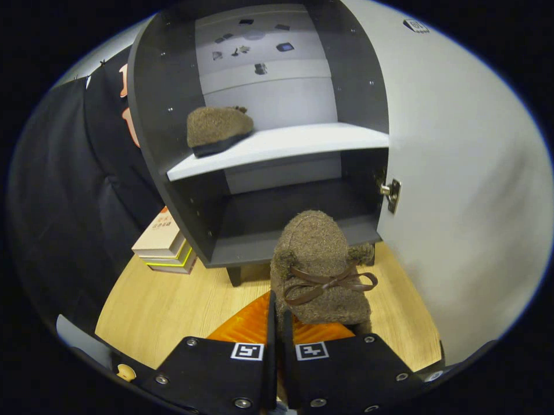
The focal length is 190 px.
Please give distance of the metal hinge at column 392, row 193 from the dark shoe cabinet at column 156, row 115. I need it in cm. 36.8
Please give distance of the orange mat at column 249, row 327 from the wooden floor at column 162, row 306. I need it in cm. 42.4
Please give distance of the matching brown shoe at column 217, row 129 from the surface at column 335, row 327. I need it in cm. 28.4
